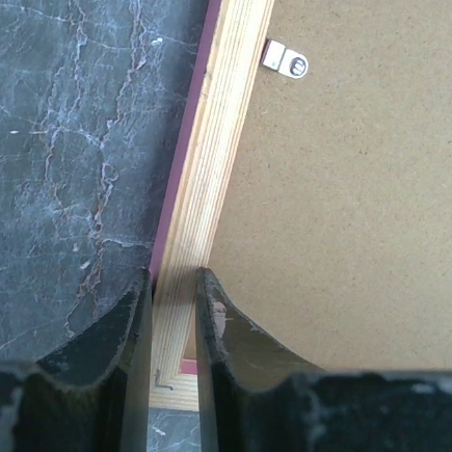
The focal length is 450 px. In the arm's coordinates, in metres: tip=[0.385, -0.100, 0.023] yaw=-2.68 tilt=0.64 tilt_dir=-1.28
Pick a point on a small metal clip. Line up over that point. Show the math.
Small metal clip: pixel (281, 59)
Going straight down, the gripper lands at: (173, 278)
Gap right in the picture ≈ 0.036 m
Gap up in the picture ≈ 0.069 m
Picture right, in the arm's axes = (cos(yaw), sin(yaw)) = (cos(-2.68), sin(-2.68)) = (-0.895, -0.445)
Picture up, in the arm's axes = (-sin(yaw), cos(yaw)) = (0.445, -0.895)
Move = gap right × picture right + gap up × picture up = 0.036 × (-0.895, -0.445) + 0.069 × (0.445, -0.895) = (-0.002, -0.078) m
Target = tip + move = (0.385, -0.100) + (-0.002, -0.078) = (0.383, -0.178) m
Length of the move = √((-0.002)² + (-0.078)²) = 0.078 m
Lined up before the move (within 0.02 m)? 0.078 ≥ 0.02, so no
